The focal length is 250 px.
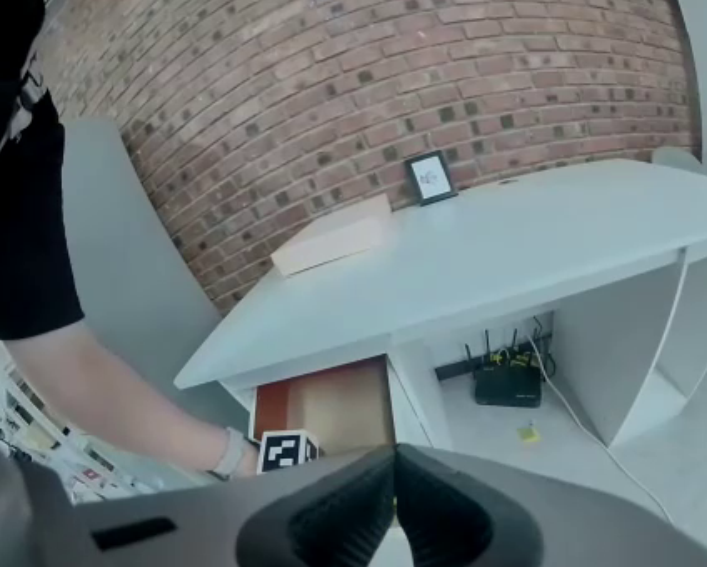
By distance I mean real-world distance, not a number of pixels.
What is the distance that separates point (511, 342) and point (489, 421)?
0.343 metres

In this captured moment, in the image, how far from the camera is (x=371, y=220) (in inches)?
18.65

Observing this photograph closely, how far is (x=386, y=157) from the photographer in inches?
27.77

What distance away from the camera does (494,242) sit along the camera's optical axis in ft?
1.047

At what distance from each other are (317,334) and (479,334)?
0.808m

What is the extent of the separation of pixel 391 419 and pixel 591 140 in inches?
40.21

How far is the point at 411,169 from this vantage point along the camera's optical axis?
0.686m

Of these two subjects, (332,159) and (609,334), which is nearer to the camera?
(609,334)

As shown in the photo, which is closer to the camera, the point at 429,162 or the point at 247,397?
the point at 247,397

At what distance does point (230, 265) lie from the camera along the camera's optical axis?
2.968ft

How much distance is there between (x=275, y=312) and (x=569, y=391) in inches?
38.38

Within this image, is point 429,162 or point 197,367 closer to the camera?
point 197,367

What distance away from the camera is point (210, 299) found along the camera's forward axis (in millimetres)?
977

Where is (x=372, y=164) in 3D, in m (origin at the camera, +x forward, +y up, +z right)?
(0.718, 0.347, 0.048)

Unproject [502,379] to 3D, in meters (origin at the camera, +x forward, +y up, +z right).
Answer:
(0.813, -0.358, 0.565)

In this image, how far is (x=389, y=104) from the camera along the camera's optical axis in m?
0.642

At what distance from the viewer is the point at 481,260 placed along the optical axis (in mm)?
290

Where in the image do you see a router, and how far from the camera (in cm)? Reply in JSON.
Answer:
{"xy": [506, 386], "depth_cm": 78.0}
